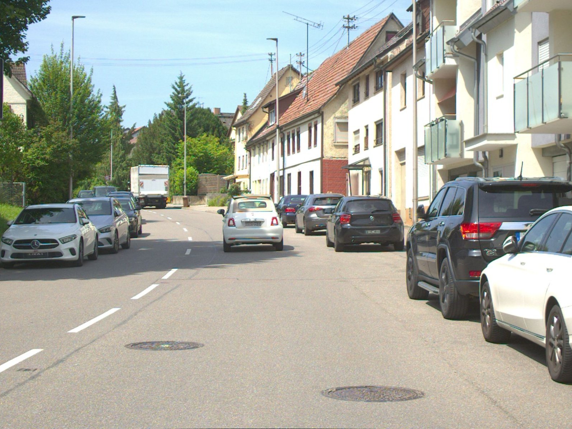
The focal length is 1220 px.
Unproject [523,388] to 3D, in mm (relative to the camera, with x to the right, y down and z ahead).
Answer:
(1951, 1422, 10121)

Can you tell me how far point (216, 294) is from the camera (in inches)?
779

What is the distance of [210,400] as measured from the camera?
30.5ft

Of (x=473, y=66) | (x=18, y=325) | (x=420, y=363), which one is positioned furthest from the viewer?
(x=473, y=66)

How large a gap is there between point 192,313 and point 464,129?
69.2 feet

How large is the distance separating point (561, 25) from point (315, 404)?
20.0 m

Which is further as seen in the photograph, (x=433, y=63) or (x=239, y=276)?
(x=433, y=63)

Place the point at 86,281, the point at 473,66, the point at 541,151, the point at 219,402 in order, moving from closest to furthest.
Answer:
the point at 219,402 < the point at 86,281 < the point at 541,151 < the point at 473,66

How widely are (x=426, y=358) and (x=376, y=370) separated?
3.64 feet

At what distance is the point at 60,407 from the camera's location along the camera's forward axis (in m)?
8.97

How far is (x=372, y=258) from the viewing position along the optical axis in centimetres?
2941

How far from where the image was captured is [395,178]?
168ft

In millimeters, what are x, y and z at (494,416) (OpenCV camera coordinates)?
(1485, 1426, 8739)

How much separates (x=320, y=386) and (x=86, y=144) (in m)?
49.2

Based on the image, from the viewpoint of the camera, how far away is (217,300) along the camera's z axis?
18.6 m

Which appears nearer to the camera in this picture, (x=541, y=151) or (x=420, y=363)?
(x=420, y=363)

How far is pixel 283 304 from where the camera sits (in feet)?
58.7

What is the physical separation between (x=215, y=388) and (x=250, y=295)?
30.4 ft

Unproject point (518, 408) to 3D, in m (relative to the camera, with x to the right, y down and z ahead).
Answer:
(1.73, 1.43, 9.14)

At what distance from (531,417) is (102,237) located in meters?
21.6

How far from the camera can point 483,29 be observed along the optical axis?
32900mm

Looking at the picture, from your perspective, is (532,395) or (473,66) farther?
(473,66)

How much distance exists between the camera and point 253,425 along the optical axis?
8263 mm
